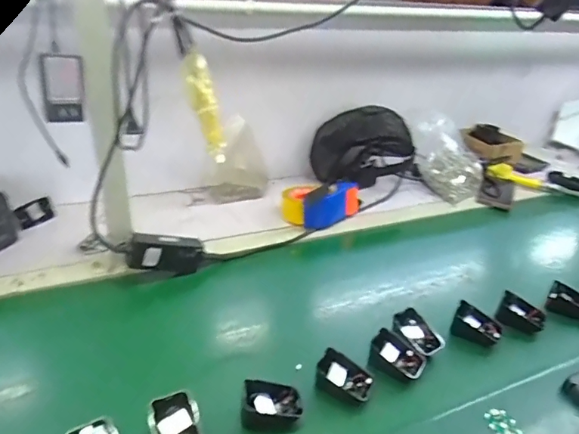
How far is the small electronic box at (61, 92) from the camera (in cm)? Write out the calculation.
Endpoints: (60, 53), (61, 123)
Actual size ≈ 8.9 cm
Size in pixels = sqrt((61 - 60)^2 + (123 - 53)^2) = 70 px
Focal length ≈ 450 px
Depth = focal length * actual size / size in pixels = 450 * 8.9 / 70 = 57.2 cm
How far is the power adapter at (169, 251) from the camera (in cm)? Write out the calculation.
Endpoints: (127, 251), (203, 258)
Actual size ≈ 12.1 cm
Size in pixels = sqrt((203 - 127)^2 + (258 - 251)^2) = 76 px
Depth = focal length * actual size / size in pixels = 450 * 12.1 / 76 = 71.6 cm
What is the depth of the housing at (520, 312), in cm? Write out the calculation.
Endpoints: (498, 306), (544, 325)
Actual size ≈ 7.4 cm
Size in pixels = sqrt((544 - 498)^2 + (325 - 306)^2) = 50 px
Depth = focal length * actual size / size in pixels = 450 * 7.4 / 50 = 66.6 cm
